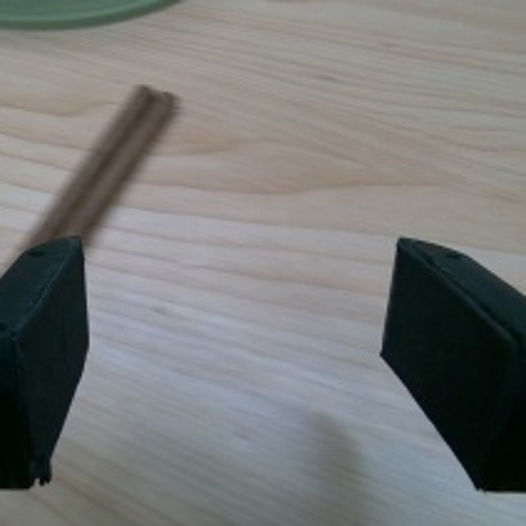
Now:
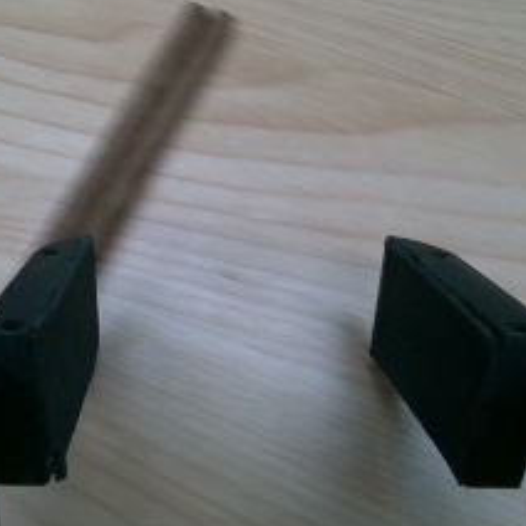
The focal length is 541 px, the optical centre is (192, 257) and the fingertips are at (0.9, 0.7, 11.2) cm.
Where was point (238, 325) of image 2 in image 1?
[163, 351]
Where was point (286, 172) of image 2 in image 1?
[214, 225]
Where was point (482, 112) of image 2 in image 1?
[384, 177]
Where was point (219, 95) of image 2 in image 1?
[161, 161]
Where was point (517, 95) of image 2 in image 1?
[415, 162]
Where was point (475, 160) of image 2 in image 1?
[375, 216]
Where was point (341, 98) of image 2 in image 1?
[265, 164]
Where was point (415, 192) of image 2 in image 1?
[324, 242]
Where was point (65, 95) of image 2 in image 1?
[32, 160]
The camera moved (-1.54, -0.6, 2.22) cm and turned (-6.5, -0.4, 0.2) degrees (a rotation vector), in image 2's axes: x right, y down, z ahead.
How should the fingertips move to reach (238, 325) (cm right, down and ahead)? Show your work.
In image 1: (163, 351)
Lens distortion: small
Corrected for the turn = (163, 351) rotated by (6.5, 0.4, -0.2) degrees = (167, 289)
Disparity in x = 167 - 238 = -71 px
Pixels from centre = 167 - 192 = -25 px
Depth = (focal length × move right - pixels from centre × move ahead) / disparity = (541 × (-1.54) - (-25) × 2.22) / (-71) = (-833.14 - (-55.5)) / (-71) = -777.64 / (-71) = 11.0 cm
Right of the camera = (x - centre x) × depth / focal length = (238 - 192) × 11.0 / 541 = 0.9 cm
Down from the camera = (y - centre y) × depth / focal length = (325 - 257) × 11.0 / 541 = 1.4 cm
From the fingertips = (right, down, depth) - fingertips = (0.9, 1.4, 11.0) - (0.9, 0.7, 11.2) = (0.0, 0.7, -0.2) cm
Between the fingers? yes
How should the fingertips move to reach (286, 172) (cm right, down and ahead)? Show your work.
In image 1: (214, 225)
Lens distortion: small
Corrected for the turn = (214, 225) rotated by (6.5, 0.4, -0.2) degrees = (218, 163)
Disparity in x = 218 - 286 = -68 px
Pixels from centre = 218 - 192 = 26 px
Depth = (focal length × move right - pixels from centre × move ahead) / disparity = (541 × (-1.54) - 26 × 2.22) / (-68) = (-833.14 - 57.72) / (-68) = -890.86 / (-68) = 13.1 cm
Right of the camera = (x - centre x) × depth / focal length = (286 - 192) × 13.1 / 541 = 2.3 cm
Down from the camera = (y - centre y) × depth / focal length = (172 - 257) × 13.1 / 541 = -2.1 cm
From the fingertips = (right, down, depth) - fingertips = (2.3, -2.1, 13.1) - (0.9, 0.7, 11.2) = (1.4, -2.8, 1.9) cm
Between the fingers? no
